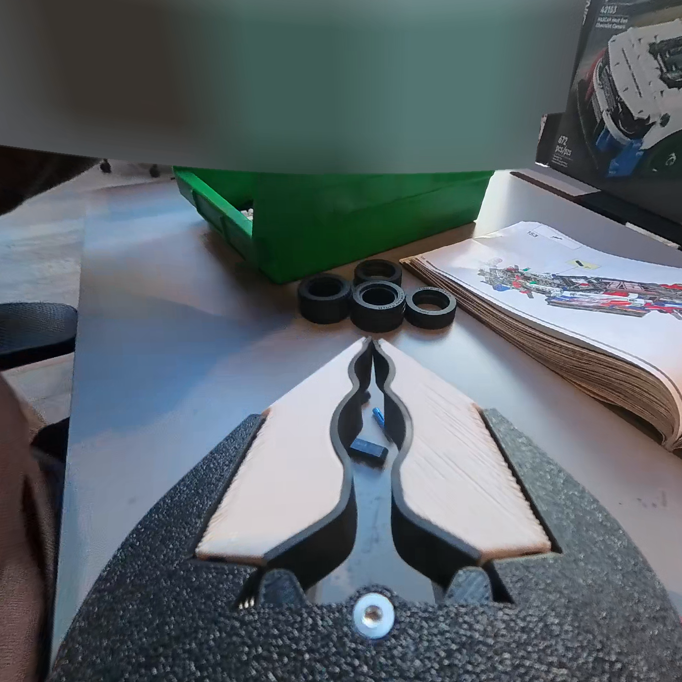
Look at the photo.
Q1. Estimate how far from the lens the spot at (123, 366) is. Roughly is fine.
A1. 27 centimetres

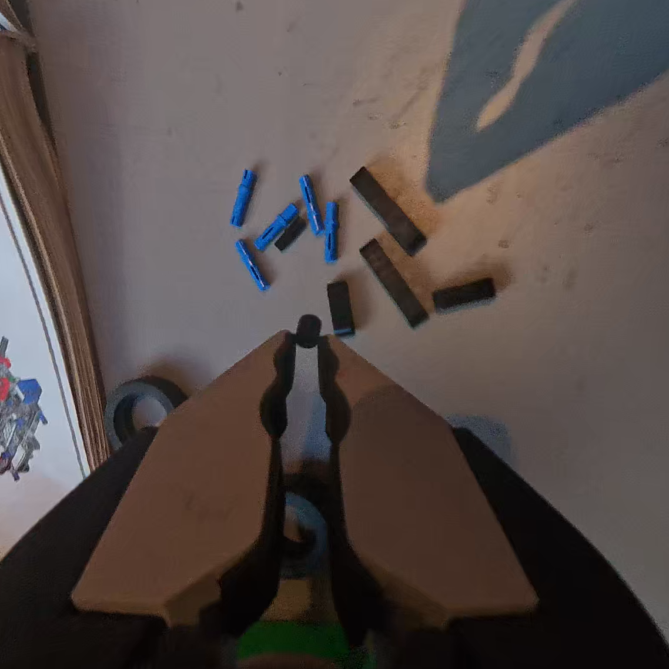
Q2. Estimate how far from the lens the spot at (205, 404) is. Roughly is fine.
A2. 10 centimetres

